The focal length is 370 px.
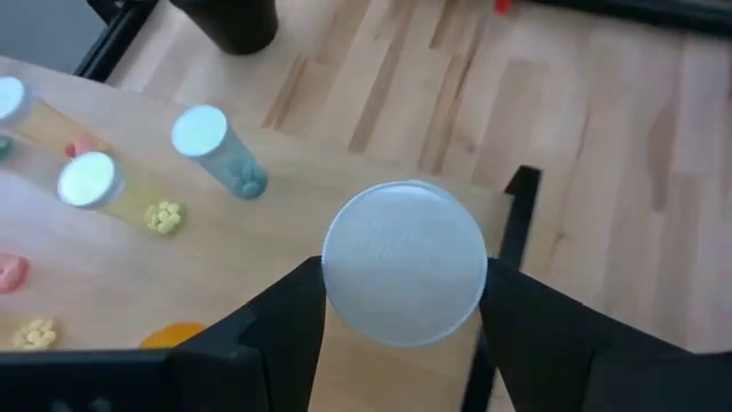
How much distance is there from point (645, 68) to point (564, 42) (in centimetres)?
8.8

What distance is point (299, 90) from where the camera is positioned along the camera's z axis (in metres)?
0.418

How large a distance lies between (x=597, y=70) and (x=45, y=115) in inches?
18.82

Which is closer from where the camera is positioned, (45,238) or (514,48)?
(45,238)

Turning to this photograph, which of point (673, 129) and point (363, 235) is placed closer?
point (363, 235)

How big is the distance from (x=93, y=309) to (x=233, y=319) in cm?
19.2

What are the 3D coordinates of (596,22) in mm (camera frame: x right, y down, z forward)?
(260, -214, 419)

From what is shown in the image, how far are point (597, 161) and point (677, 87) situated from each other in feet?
0.422

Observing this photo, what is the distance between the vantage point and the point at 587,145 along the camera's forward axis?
14.60 inches

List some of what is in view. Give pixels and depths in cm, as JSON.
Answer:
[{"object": "white cap", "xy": [403, 263], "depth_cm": 10.0}, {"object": "blue bottle", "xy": [223, 155], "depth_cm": 17.3}]

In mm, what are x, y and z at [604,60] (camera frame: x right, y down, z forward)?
(258, -164, 402)

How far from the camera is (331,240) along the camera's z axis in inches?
4.03

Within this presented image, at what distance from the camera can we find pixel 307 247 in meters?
0.209

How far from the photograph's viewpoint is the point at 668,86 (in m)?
0.386

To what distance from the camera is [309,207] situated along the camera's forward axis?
217 mm

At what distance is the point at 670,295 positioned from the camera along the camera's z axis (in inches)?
12.56

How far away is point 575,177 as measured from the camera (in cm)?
36.0

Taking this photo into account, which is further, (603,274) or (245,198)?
(603,274)
